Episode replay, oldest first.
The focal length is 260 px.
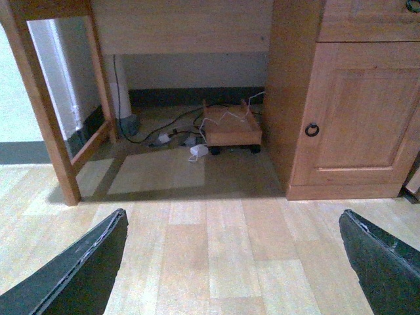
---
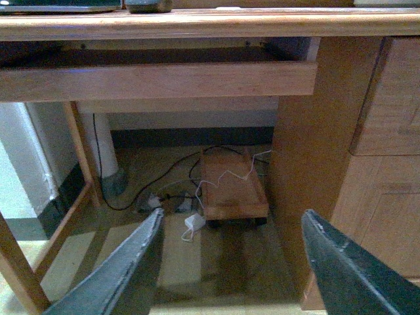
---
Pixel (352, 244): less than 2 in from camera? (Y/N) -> N.
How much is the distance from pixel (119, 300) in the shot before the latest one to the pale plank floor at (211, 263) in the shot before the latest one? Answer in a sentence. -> The segment joining pixel (119, 300) in the shot before the latest one and the pale plank floor at (211, 263) in the shot before the latest one has a length of 9.7 in.
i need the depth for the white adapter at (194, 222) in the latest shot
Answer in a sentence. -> Relative to the camera, the white adapter at (194, 222) in the latest shot sits at a depth of 40.9 in.
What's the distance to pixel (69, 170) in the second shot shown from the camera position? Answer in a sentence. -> From the lens, pixel (69, 170) in the second shot shown is about 44.3 in away.
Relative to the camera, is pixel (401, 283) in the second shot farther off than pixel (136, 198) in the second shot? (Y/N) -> N.
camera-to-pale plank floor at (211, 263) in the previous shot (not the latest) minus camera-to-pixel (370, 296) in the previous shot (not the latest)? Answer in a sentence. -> The pale plank floor at (211, 263) in the previous shot (not the latest) sits deeper in the scene than pixel (370, 296) in the previous shot (not the latest), by 25.1 in.
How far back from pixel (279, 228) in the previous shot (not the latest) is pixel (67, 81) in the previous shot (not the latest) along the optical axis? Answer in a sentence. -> Depth-wise, pixel (67, 81) in the previous shot (not the latest) exceeds pixel (279, 228) in the previous shot (not the latest) by 7.9 in.
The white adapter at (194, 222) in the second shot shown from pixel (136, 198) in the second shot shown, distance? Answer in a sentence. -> The Euclidean distance from the white adapter at (194, 222) in the second shot shown to pixel (136, 198) in the second shot shown measures 13.8 in.
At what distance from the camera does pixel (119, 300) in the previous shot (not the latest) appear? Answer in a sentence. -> Measured from the camera, pixel (119, 300) in the previous shot (not the latest) is 24.7 in away.
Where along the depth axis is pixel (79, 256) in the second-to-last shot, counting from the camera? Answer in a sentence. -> The distance between the lens and pixel (79, 256) in the second-to-last shot is 2.9 in.
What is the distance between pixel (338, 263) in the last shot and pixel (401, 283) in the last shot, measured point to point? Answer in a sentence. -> Between pixel (338, 263) in the last shot and pixel (401, 283) in the last shot, the distance is 0.7 in.
